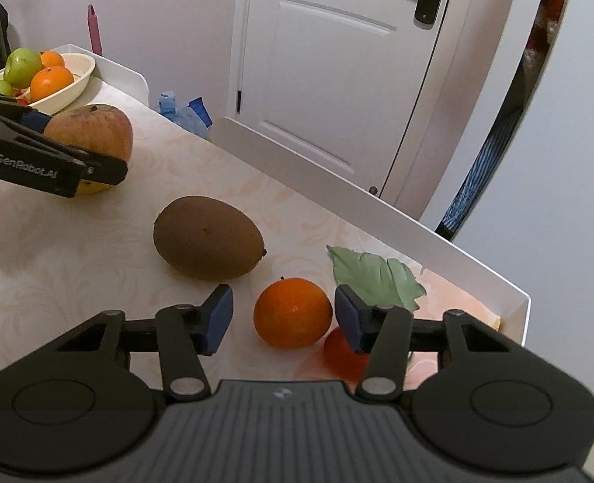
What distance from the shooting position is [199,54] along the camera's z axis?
44.33 inches

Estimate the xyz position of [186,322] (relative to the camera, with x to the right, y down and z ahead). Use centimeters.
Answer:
(-3.4, 2.6, 9.6)

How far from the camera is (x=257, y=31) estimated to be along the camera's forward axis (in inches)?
44.31

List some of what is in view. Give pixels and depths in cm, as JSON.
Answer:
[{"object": "brown kiwi", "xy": [207, 236], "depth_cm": 16.8}, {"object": "red tomato", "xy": [341, 355], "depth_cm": 15.3}, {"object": "printed green leaf", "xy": [373, 274], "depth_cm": 20.8}, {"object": "small orange", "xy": [293, 312], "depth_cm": 14.5}, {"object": "apple", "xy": [96, 131], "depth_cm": 17.7}]

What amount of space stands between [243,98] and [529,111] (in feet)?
4.61

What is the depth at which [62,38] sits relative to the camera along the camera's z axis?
2.058 ft

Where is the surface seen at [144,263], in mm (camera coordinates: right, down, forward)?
(-95, 15, 187)

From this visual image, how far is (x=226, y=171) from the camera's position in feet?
0.83

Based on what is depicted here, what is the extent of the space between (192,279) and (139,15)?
3.543 feet

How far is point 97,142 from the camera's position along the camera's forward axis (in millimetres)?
178

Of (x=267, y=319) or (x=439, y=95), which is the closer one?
(x=267, y=319)

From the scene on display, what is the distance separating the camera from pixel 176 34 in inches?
38.35

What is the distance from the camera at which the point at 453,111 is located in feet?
2.93

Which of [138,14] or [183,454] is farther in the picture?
[138,14]

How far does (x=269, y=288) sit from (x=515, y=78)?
21.5cm

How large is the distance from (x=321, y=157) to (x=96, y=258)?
1226 mm

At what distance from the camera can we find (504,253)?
24.3 centimetres

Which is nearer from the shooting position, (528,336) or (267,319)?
(267,319)
